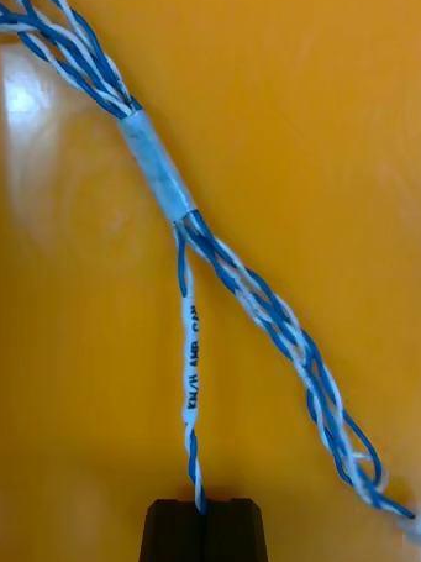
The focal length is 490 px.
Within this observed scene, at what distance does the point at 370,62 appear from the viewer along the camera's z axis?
3.65 inches

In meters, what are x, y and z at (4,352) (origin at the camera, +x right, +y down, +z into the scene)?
(-0.046, 0.016, 0.108)

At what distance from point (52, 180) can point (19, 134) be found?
11mm

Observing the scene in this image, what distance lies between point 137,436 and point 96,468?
1.3 centimetres

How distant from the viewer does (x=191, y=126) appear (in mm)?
97

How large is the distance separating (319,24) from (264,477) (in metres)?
0.10

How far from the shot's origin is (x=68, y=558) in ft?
0.39

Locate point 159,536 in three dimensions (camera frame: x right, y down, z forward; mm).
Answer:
(-10, 49, 93)

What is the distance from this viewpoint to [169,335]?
106mm

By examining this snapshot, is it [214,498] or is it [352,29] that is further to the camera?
[214,498]

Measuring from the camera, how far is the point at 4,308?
0.11m

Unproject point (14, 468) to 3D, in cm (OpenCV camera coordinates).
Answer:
(-4.6, 4.4, 11.4)

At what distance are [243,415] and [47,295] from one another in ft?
0.17

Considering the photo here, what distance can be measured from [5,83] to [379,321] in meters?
0.09

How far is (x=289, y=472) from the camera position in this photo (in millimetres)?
111

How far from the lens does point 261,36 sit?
9.3cm

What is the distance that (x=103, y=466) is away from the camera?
11.3cm

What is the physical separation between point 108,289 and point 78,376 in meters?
0.02

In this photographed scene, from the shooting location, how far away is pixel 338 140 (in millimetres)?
96
